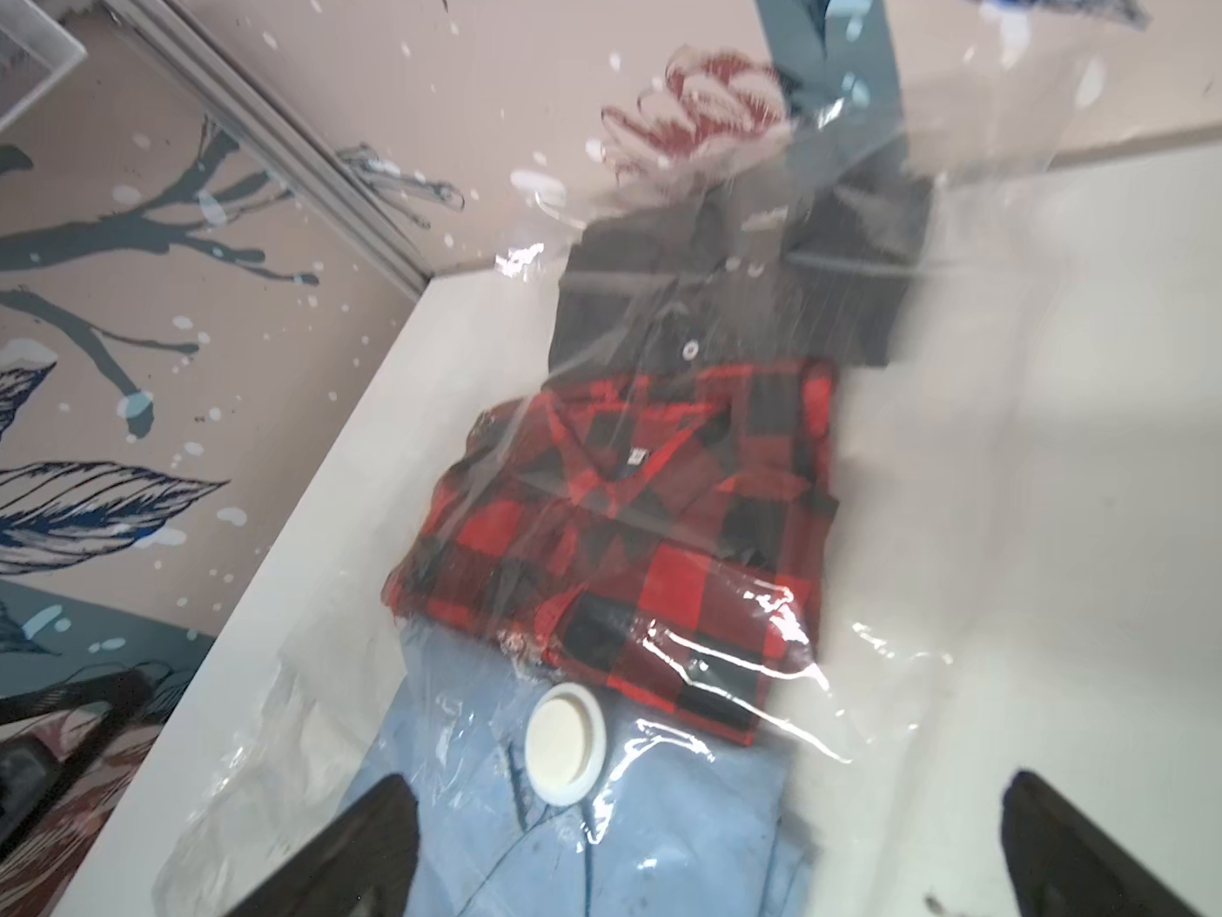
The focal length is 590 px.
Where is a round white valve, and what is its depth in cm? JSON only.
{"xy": [568, 724], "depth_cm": 29.2}
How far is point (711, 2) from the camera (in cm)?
42.0
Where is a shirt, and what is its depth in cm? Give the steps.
Pixel: (621, 546)
Edges: (579, 679), (695, 371)
Size in pixels = √((695 - 579)² + (679 - 371)²) = 329 px
True size ≈ 18.8 cm
Depth = focal length × true size / size in pixels = 590 × 18.8 / 329 = 33.7 cm
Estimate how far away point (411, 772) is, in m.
0.347
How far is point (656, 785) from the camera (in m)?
0.271
